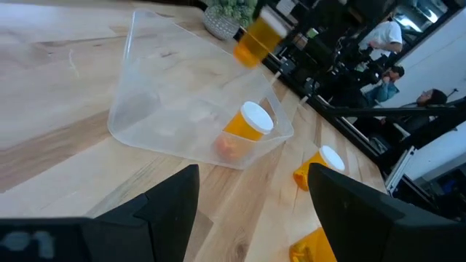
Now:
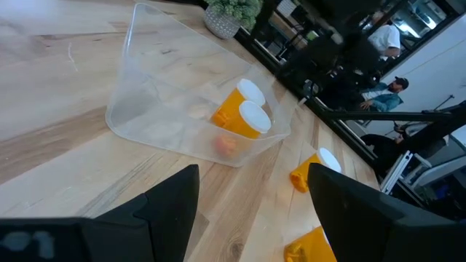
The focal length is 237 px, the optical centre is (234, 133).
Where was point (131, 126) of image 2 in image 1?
[133, 130]
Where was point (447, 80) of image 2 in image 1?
[451, 73]
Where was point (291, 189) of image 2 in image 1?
[295, 188]
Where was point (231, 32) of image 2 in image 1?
[231, 33]
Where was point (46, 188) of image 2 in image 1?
[51, 194]
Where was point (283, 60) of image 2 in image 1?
[284, 59]
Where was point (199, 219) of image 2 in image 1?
[203, 220]
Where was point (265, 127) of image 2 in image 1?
[267, 128]
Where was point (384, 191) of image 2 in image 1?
[388, 188]
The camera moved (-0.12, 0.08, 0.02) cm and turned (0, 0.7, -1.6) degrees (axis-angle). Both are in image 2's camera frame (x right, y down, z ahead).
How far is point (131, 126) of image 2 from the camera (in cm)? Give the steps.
Same point in image 1: (133, 130)
Lens distortion: small
With the camera's turn undone = (133, 130) rotated by (0, -0.7, 1.6) degrees = (130, 127)
Shift in x = 130 − 131 = -1 px, too small to triangulate
Depth by eye ≈ 22.1 cm
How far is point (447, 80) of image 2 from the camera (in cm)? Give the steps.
Same point in image 1: (451, 73)
Lens distortion: small
With the camera's turn undone = (451, 73) rotated by (0, -0.7, 1.6) degrees = (447, 80)
Shift in x = 447 − 447 = 0 px, too small to triangulate
Depth by eye ≈ 233.0 cm
